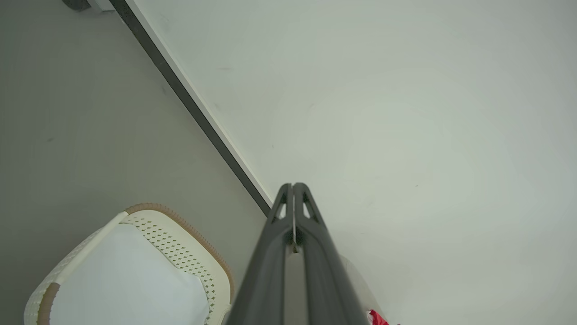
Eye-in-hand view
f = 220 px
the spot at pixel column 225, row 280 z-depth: 47.4 cm.
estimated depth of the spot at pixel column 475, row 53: 52.5 cm.
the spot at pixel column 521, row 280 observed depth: 92.3 cm.
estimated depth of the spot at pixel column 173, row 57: 64.6 cm.
